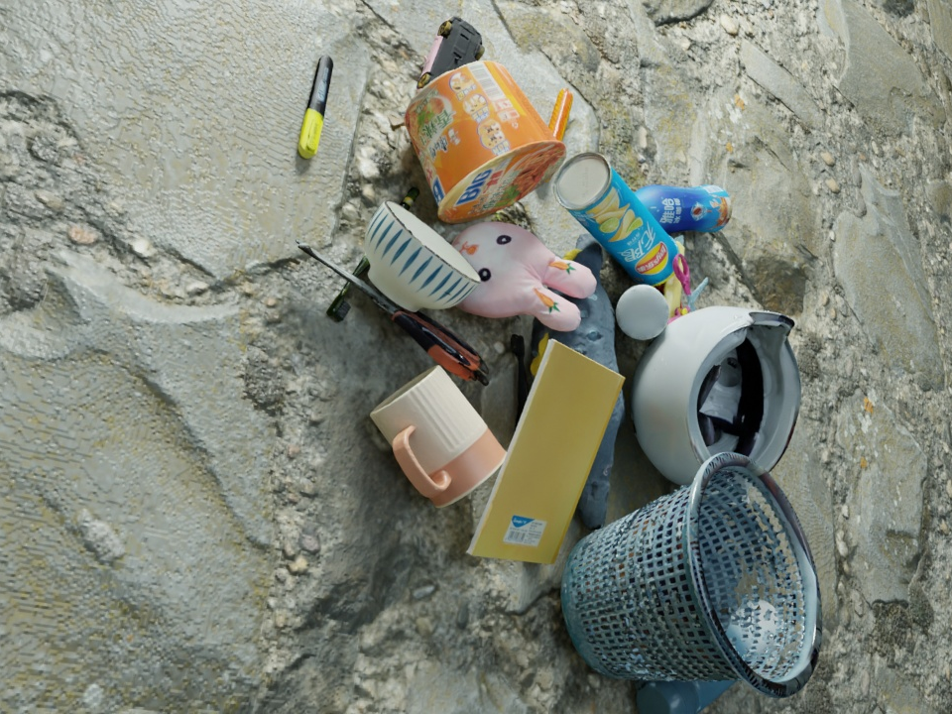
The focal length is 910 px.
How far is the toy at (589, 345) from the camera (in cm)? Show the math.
Edge pixels: (567, 254), (593, 530)
Physical size ≈ 30.2 cm
Size in pixels = sqrt((593 - 567)^2 + (530 - 254)^2) = 277 px
Depth = focal length * physical size / size in pixels = 910 * 30.2 / 277 = 99.2 cm
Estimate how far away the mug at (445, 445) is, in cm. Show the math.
Edge pixels: (401, 387), (475, 489)
Physical size ≈ 11.4 cm
Size in pixels = sqrt((475 - 401)^2 + (489 - 387)^2) = 126 px
Depth = focal length * physical size / size in pixels = 910 * 11.4 / 126 = 82.3 cm
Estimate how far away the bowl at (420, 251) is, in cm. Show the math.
Edge pixels: (373, 213), (469, 294)
Physical size ≈ 11.8 cm
Size in pixels = sqrt((469 - 373)^2 + (294 - 213)^2) = 126 px
Depth = focal length * physical size / size in pixels = 910 * 11.8 / 126 = 85.2 cm
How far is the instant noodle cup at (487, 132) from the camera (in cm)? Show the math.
Edge pixels: (404, 119), (568, 119)
Physical size ≈ 17.0 cm
Size in pixels = 568 - 404 = 164 px
Depth = focal length * physical size / size in pixels = 910 * 17.0 / 164 = 94.3 cm
